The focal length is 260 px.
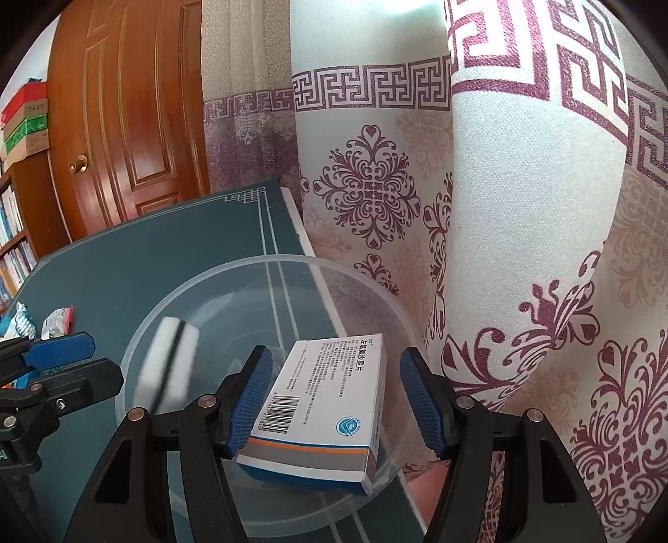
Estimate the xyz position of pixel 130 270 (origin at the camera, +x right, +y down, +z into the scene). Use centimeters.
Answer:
(-30.3, -1.9, 29.3)

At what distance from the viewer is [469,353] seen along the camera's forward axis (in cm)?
8.1

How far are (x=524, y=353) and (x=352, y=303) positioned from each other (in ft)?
0.521

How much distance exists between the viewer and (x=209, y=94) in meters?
0.360

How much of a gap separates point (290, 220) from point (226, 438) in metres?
0.343

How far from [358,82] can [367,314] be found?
8.99 inches

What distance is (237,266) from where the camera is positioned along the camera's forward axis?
9.15 inches

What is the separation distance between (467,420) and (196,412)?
0.280 feet

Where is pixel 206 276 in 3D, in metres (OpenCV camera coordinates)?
(-0.121, -0.006, 0.220)

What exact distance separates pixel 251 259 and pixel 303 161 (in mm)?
143

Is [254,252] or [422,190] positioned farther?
[254,252]

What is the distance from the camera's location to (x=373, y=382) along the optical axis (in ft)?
0.414

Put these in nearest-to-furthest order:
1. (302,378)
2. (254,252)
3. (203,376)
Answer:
(302,378), (203,376), (254,252)

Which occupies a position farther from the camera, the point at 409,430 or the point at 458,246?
the point at 409,430

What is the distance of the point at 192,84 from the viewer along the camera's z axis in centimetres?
55.5

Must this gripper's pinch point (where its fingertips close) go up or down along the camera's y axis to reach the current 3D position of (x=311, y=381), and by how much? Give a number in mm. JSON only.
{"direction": "down", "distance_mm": 20}

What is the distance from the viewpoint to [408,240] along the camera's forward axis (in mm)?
260

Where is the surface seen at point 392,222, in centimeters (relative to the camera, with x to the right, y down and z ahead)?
(6.5, -6.8, 27.9)

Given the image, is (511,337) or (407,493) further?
(407,493)

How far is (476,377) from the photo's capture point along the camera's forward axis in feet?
0.270

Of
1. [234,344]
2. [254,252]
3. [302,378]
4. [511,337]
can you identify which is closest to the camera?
[511,337]

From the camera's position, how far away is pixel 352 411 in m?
0.113

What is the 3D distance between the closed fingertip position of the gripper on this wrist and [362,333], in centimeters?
8.2

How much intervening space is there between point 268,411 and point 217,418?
0.061m

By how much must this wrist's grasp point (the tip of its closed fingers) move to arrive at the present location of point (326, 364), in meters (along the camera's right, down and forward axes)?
(-0.006, 0.013, 0.020)

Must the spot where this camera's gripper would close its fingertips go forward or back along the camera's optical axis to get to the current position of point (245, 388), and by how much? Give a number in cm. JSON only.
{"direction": "back", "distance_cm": 4.6}

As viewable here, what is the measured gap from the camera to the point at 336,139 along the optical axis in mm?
247
